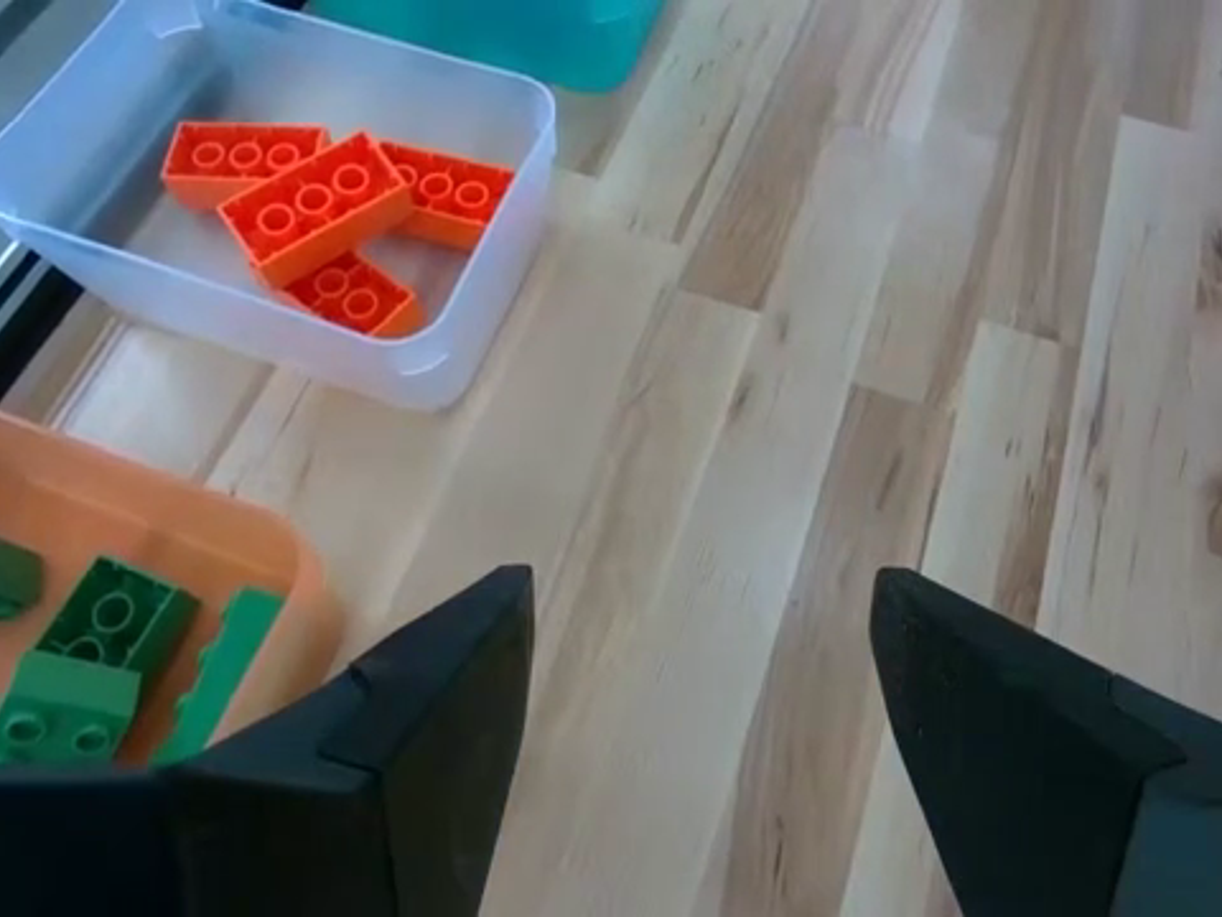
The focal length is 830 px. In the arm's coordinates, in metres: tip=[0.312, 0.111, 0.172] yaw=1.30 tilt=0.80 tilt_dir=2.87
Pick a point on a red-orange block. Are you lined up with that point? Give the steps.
Red-orange block: at (459, 187)
Spot straight below the gripper: (674, 761)
Offset right in the image ≈ -0.084 m
Offset up in the image ≈ 0.218 m
Image right, in the arm's axes = (cos(yaw), sin(yaw)) = (cos(1.30), sin(1.30)) = (0.267, 0.964)
Image up, in the arm's axes = (-sin(yaw), cos(yaw)) = (-0.964, 0.267)
Move = offset right · image right + offset up · image up = -0.084 · (0.267, 0.964) + 0.218 · (-0.964, 0.267) = (-0.233, -0.023) m
New position = tip + move = (0.312, 0.111) + (-0.233, -0.023) = (0.079, 0.088) m
Length of the move = √((-0.233)² + (-0.023)²) = 0.234 m
Lined up (within 0.02 m)? 0.234 ≥ 0.02, so no
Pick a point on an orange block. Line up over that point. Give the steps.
Orange block: at (334, 202)
Spot straight below the gripper: (674, 761)
Offset right in the image ≈ -0.129 m
Offset up in the image ≈ 0.199 m
Image right, in the arm's axes = (cos(yaw), sin(yaw)) = (cos(1.30), sin(1.30)) = (0.267, 0.964)
Image up, in the arm's axes = (-sin(yaw), cos(yaw)) = (-0.964, 0.267)
Move = offset right · image right + offset up · image up = -0.129 · (0.267, 0.964) + 0.199 · (-0.964, 0.267) = (-0.226, -0.071) m
New position = tip + move = (0.312, 0.111) + (-0.226, -0.071) = (0.086, 0.040) m
Length of the move = √((-0.226)² + (-0.071)²) = 0.237 m
Lined up already (within 0.02 m)? 0.237 ≥ 0.02, so no
